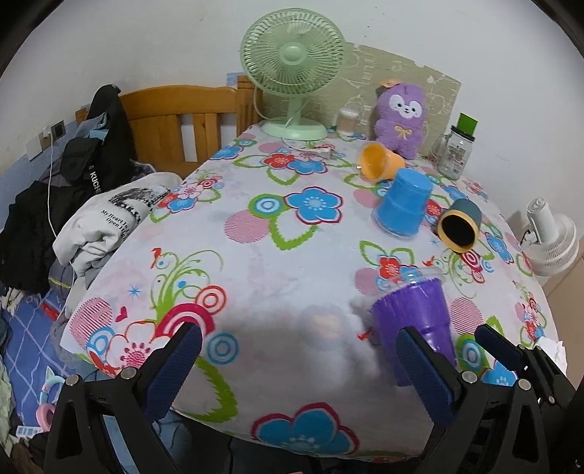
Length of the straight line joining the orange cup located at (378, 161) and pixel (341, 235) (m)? 0.198 m
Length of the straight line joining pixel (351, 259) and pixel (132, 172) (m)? 0.914 m
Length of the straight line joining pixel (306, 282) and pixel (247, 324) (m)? 0.072 m
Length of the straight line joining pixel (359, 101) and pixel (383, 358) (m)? 0.655 m
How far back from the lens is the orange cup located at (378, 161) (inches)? 15.4 in
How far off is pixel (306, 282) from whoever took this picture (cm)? 22.8 cm
